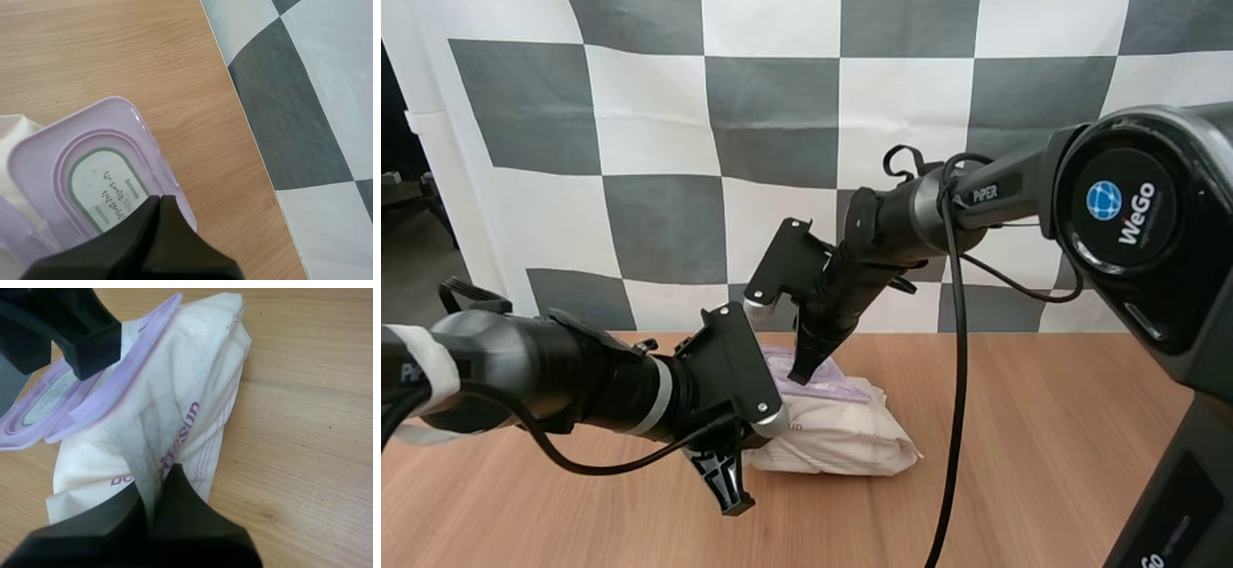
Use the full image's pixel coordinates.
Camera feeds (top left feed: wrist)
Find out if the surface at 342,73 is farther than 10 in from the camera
No
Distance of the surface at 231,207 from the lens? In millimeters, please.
228 mm
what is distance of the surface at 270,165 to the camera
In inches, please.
9.8 in
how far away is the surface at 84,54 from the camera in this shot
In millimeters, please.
204 mm
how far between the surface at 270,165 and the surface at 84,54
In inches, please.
8.6 in
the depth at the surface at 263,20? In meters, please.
0.209 m
